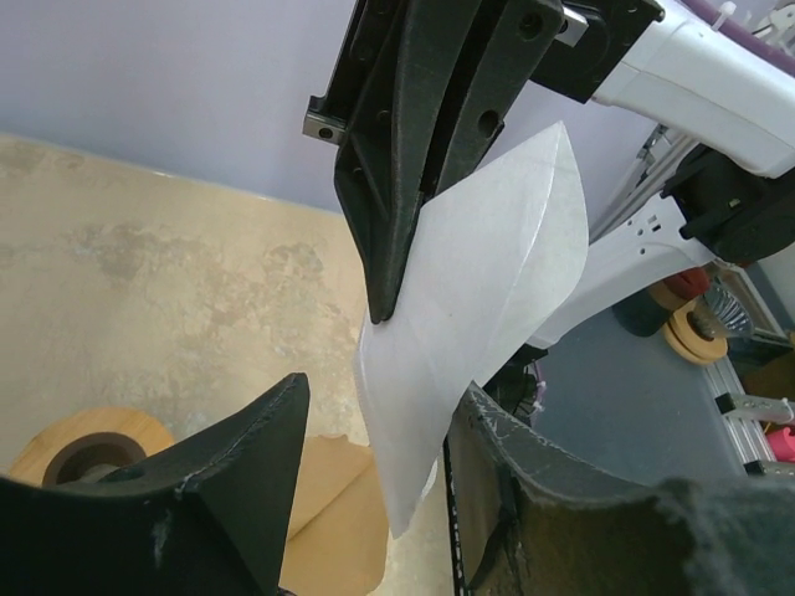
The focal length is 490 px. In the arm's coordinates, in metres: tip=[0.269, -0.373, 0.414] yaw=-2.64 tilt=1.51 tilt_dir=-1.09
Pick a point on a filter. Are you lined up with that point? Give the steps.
Filter: at (485, 335)
Going straight down, the gripper lands at: (254, 582)
Error right in the picture ≈ 0.018 m
Error up in the picture ≈ -0.003 m
Picture right, in the arm's axes = (cos(yaw), sin(yaw)) = (cos(-2.64), sin(-2.64)) = (-0.877, -0.481)
Picture up, in the arm's axes = (-sin(yaw), cos(yaw)) = (0.481, -0.877)
Move = error right × picture right + error up × picture up = 0.018 × (-0.877, -0.481) + (-0.003) × (0.481, -0.877) = (-0.017, -0.006) m
New position = tip + move = (0.269, -0.373) + (-0.017, -0.006) = (0.252, -0.379) m
Length of the move = √((-0.017)² + (-0.006)²) = 0.018 m
Lined up (within 0.02 m)? 0.018 < 0.02, so yes
